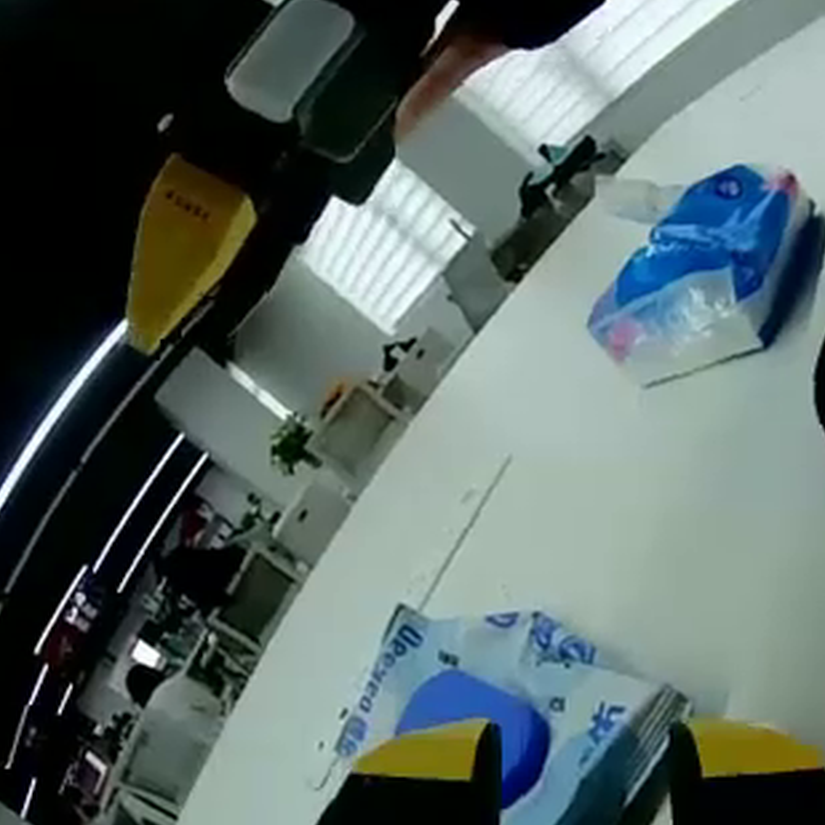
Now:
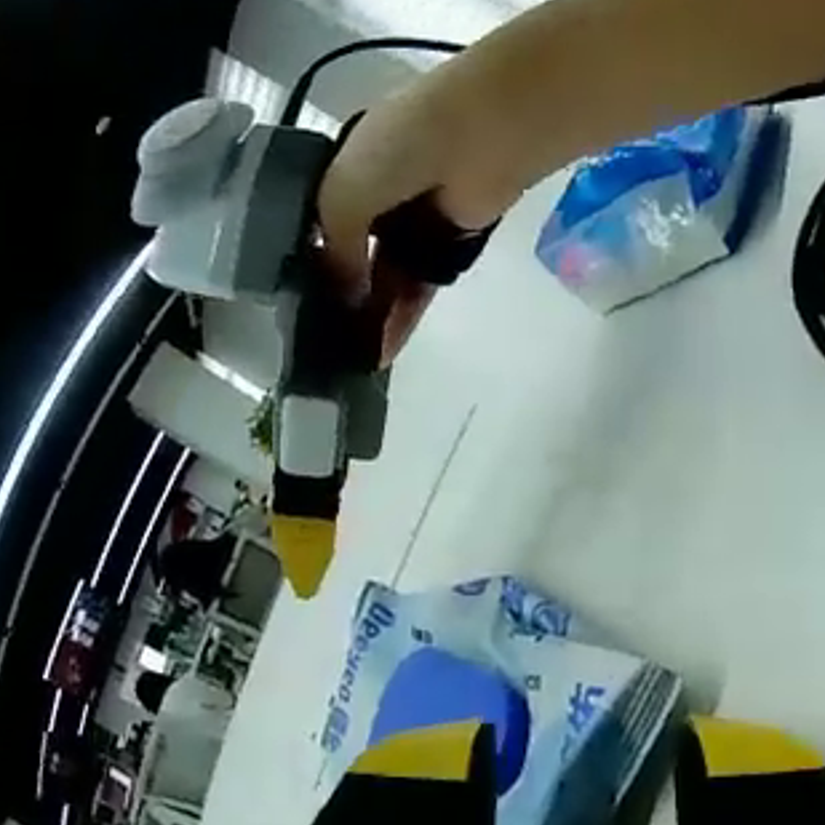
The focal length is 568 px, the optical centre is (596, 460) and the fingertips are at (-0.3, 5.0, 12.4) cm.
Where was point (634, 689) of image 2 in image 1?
[650, 709]
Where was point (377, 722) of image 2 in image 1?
[397, 731]
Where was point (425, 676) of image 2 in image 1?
[449, 694]
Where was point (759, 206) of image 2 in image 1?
[793, 308]
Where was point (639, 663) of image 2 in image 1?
[656, 687]
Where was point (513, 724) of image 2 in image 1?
[533, 740]
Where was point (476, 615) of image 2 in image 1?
[505, 644]
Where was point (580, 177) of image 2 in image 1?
[637, 260]
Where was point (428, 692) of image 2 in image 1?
[450, 708]
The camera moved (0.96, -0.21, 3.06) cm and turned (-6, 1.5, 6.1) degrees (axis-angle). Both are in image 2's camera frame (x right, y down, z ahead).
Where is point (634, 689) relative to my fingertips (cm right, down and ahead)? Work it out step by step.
Match in image 1: (650, 709)
Lens distortion: too large to triangulate
Depth by eye ≈ 13.4 cm
Right of the camera ≈ 1.0 cm
Down from the camera ≈ 5.8 cm
From the fingertips = (right, down, depth) - fingertips = (1.0, 5.8, 13.4) - (-0.3, 5.0, 12.4) = (1.3, 0.8, 1.0) cm
If I closed now, would that point be between the fingertips? maybe
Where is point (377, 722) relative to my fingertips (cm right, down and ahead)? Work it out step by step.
Match in image 1: (397, 731)
Lens distortion: too large to triangulate
Depth by eye ≈ 22.5 cm
Right of the camera ≈ -10.0 cm
Down from the camera ≈ 11.9 cm
From the fingertips = (right, down, depth) - fingertips = (-10.0, 11.9, 22.5) - (-0.3, 5.0, 12.4) = (-9.7, 6.9, 10.1) cm
If I closed now, would that point be between the fingertips? no
